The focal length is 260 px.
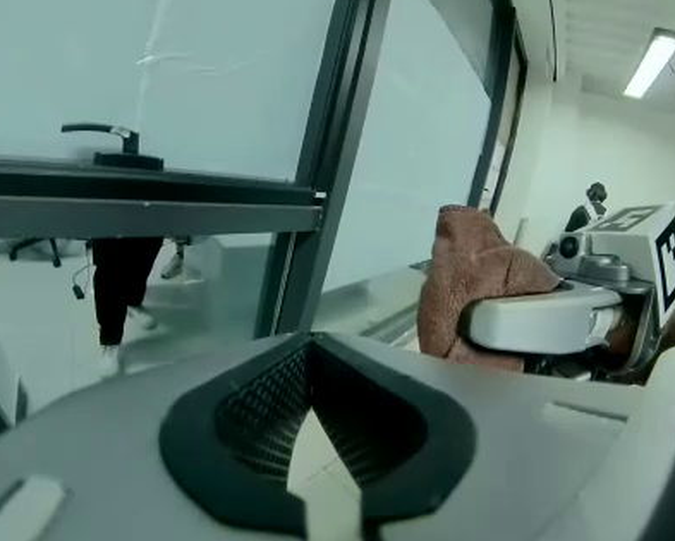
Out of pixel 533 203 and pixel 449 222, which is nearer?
pixel 449 222

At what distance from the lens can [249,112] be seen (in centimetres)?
46.6

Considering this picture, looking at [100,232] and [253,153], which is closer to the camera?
[100,232]

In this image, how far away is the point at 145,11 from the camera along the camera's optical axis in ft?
0.734

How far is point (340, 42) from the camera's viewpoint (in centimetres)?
46.7

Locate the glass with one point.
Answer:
[124, 12]

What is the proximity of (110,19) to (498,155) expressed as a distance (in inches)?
109.90

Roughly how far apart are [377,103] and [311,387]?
33.50 inches

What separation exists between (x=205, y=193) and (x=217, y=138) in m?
0.131

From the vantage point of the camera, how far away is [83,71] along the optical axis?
0.217 meters

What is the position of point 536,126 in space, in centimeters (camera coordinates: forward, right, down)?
(217.8, 221.0, -141.6)

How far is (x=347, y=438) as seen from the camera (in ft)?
0.325

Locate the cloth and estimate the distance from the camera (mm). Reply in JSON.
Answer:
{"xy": [474, 273], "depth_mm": 150}

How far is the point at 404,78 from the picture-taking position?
2.499 ft

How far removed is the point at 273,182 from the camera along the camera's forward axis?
53.5cm

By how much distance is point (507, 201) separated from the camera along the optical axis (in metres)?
2.570

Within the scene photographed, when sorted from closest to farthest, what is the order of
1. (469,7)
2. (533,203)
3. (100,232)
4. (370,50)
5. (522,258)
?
(522,258)
(100,232)
(370,50)
(469,7)
(533,203)

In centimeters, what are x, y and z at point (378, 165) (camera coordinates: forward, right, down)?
(87.1, 15.4, -36.9)

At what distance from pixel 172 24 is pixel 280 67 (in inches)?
9.95
